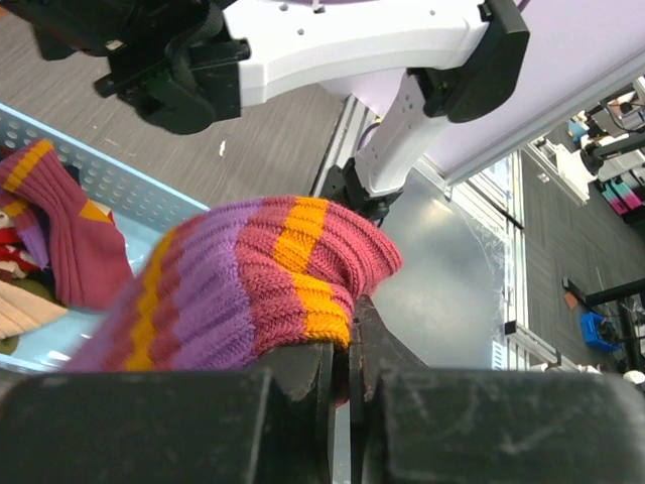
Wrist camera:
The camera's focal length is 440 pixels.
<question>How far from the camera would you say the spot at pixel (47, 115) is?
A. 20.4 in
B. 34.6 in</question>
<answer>A.</answer>
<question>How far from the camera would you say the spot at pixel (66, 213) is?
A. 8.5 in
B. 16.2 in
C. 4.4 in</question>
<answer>B.</answer>
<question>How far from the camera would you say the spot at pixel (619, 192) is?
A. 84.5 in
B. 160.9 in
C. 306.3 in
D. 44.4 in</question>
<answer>B.</answer>
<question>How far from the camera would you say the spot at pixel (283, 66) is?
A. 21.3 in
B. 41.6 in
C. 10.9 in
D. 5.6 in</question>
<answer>C.</answer>
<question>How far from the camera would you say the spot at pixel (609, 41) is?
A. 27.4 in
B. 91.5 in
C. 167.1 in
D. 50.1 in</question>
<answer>A.</answer>
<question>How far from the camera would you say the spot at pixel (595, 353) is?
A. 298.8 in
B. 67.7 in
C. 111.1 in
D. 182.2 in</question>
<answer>C.</answer>
